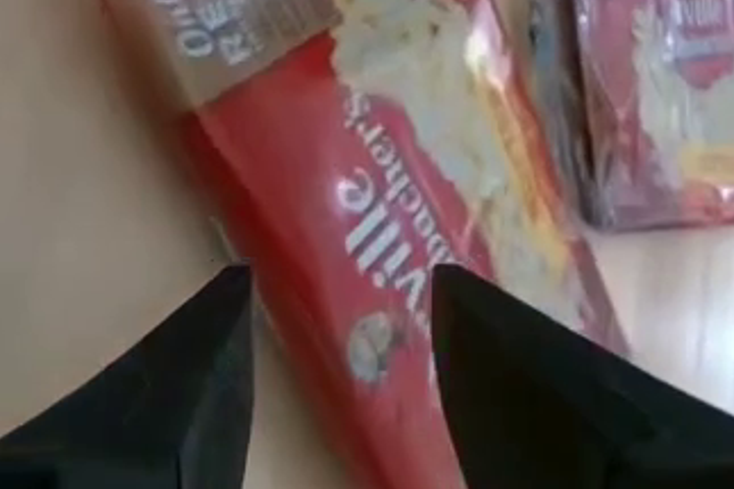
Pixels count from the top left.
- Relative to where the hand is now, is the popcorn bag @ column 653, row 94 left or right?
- right
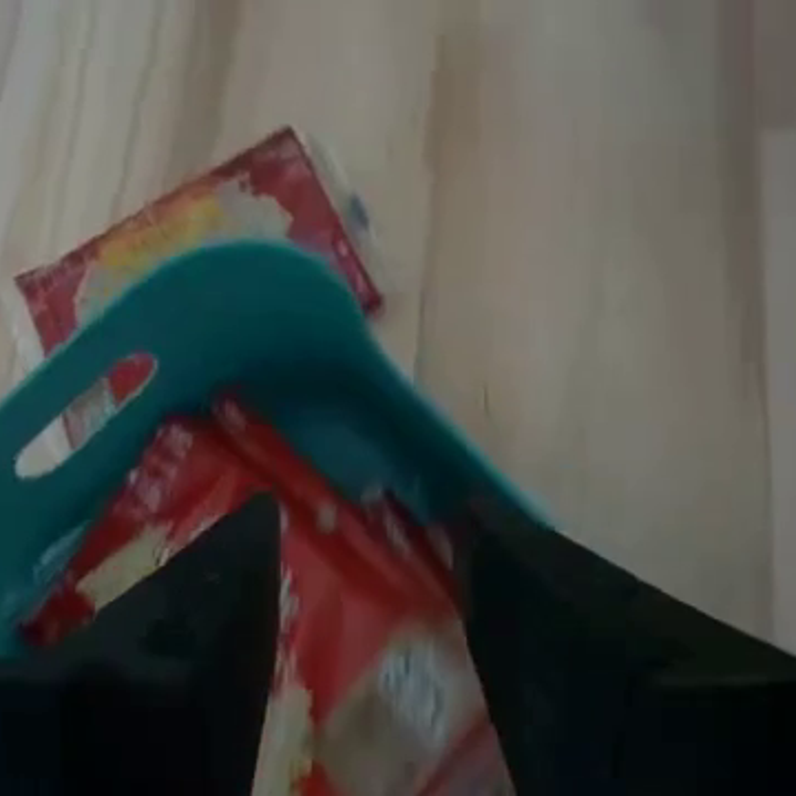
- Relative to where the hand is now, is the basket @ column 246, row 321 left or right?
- left
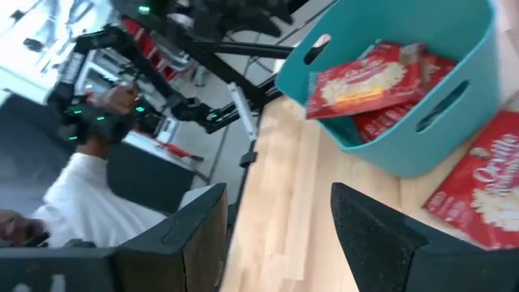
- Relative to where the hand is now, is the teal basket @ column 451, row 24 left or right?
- right
